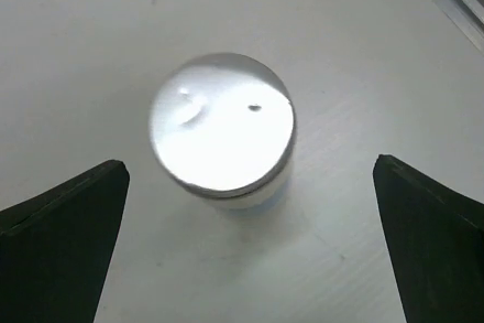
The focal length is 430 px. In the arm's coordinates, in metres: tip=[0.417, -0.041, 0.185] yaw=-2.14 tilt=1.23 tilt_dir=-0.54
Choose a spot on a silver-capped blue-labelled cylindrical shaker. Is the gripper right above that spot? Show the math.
Silver-capped blue-labelled cylindrical shaker: pixel (221, 116)
Where the gripper would land: (253, 177)
Error right in the image ≈ -0.011 m
Error up in the image ≈ 0.024 m
Image right, in the arm's axes = (cos(yaw), sin(yaw)) = (cos(-2.14), sin(-2.14)) = (-0.539, -0.842)
Image up, in the arm's axes = (-sin(yaw), cos(yaw)) = (0.842, -0.539)
Move = error right · image right + error up · image up = -0.011 · (-0.539, -0.842) + 0.024 · (0.842, -0.539) = (0.026, -0.004) m
Target = tip + move = (0.417, -0.041) + (0.026, -0.004) = (0.443, -0.045) m
Length of the move = √(0.026² + (-0.004)²) = 0.026 m
Lined up (within 0.02 m)? 0.026 ≥ 0.02, so no
